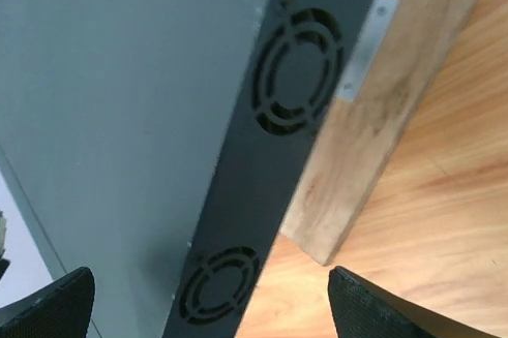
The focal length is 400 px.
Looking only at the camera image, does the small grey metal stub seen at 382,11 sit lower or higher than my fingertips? The small grey metal stub seen at 382,11 is higher in the camera image.
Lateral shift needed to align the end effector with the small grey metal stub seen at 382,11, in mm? Close to 160 mm right.
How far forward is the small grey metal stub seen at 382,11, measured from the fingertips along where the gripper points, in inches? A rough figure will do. 12 in in the pointing direction.
